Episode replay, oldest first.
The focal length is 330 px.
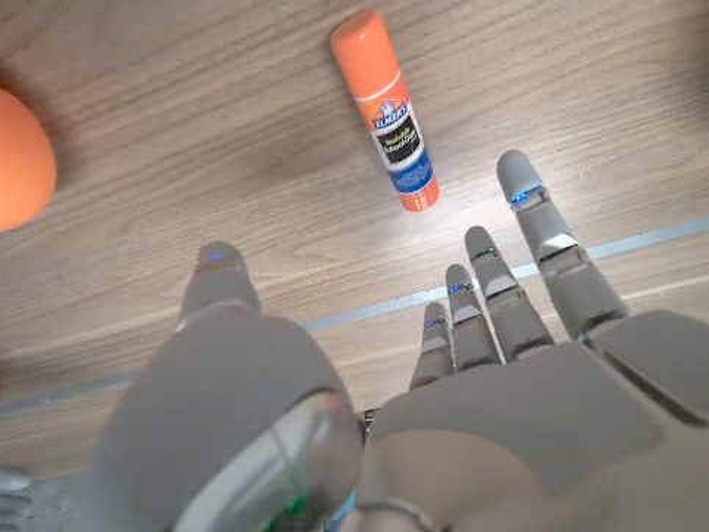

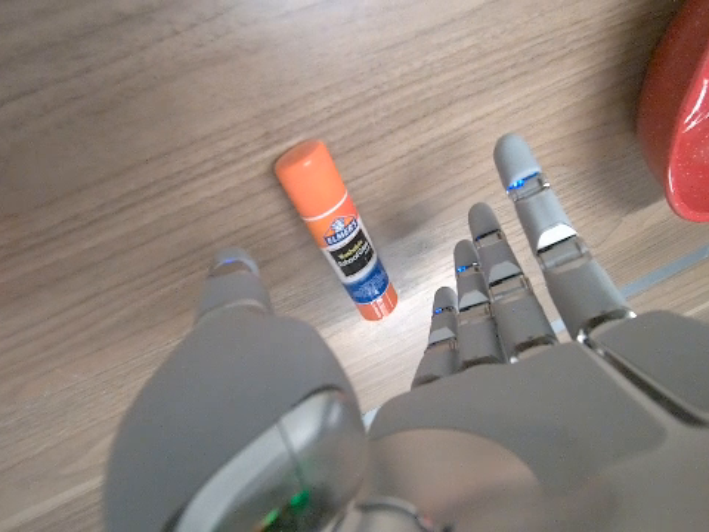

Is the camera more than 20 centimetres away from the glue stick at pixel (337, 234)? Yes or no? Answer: No
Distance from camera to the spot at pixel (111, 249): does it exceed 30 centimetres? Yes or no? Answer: No
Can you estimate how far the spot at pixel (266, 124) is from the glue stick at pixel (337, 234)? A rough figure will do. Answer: It's about 6 centimetres.
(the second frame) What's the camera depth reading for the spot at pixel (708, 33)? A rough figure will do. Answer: Looks like 14 centimetres.
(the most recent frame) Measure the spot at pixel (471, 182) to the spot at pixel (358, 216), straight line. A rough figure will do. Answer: It's about 8 centimetres.
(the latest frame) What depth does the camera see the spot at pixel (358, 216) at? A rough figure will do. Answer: 18 centimetres from the camera.
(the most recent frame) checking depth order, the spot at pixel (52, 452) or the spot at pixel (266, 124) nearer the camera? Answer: The spot at pixel (266, 124), it seems.
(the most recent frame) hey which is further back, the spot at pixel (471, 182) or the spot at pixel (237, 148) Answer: Probably the spot at pixel (471, 182).
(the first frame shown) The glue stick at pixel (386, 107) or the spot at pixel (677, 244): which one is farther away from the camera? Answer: The spot at pixel (677, 244) is further away.
